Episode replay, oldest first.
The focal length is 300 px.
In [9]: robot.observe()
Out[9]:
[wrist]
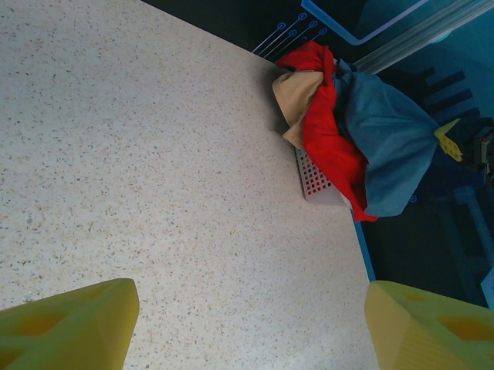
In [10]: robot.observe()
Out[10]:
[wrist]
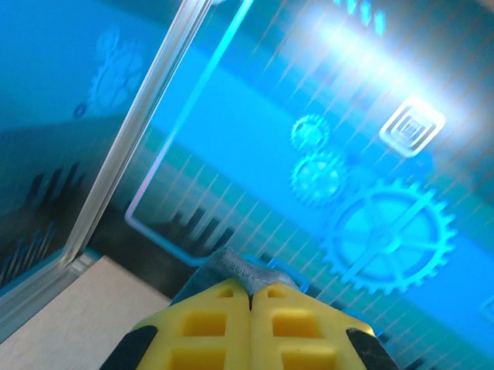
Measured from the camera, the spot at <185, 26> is 58 cm away.
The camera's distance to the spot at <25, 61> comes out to 33 cm.
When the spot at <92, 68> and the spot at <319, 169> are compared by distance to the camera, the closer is the spot at <92, 68>.
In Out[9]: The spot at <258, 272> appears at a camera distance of 47 cm.
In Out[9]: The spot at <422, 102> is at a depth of 68 cm.
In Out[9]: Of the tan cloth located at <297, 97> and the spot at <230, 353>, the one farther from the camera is the tan cloth located at <297, 97>.
